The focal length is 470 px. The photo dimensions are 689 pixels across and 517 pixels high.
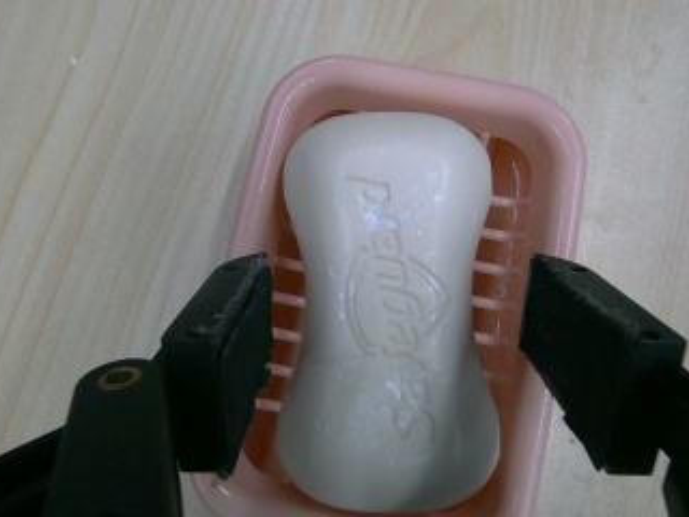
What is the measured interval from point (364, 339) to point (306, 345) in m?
0.01

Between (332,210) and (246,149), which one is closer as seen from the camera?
(332,210)

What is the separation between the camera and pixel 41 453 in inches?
2.54

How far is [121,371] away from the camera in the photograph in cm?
6.8

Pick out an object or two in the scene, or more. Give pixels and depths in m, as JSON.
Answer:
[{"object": "soap dish", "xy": [560, 138], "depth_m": 0.118}]

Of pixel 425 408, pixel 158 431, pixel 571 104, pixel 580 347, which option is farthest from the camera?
pixel 571 104

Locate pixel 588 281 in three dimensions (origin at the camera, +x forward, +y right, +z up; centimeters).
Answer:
(8.4, 4.5, -0.4)

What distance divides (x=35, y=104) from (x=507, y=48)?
0.535 feet

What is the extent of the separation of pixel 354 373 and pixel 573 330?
1.75 inches

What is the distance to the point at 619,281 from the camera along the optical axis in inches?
5.71

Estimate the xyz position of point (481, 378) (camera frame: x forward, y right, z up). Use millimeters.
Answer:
(106, 31, -27)

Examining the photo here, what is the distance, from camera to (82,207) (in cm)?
15.8

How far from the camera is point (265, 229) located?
125 millimetres

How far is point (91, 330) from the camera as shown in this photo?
6.00 inches

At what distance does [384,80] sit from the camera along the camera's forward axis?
125mm

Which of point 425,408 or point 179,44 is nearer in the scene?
point 425,408

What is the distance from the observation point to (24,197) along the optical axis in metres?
0.16

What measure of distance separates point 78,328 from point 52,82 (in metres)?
0.09
